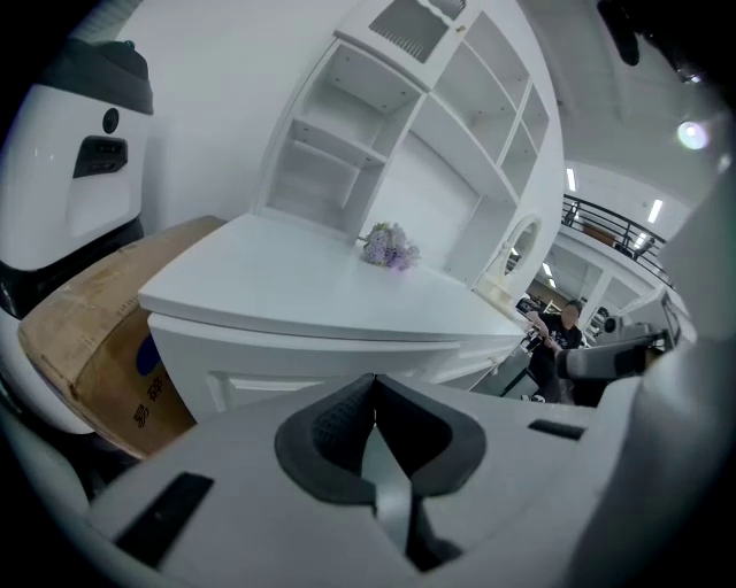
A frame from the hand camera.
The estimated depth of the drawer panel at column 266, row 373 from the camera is 14 centimetres.
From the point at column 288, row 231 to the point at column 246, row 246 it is 16 centimetres.
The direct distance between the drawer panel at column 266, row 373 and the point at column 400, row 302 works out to 21 centimetres.
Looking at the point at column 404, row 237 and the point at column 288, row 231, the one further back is the point at column 404, row 237.
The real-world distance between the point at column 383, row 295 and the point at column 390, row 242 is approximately 17 centimetres.
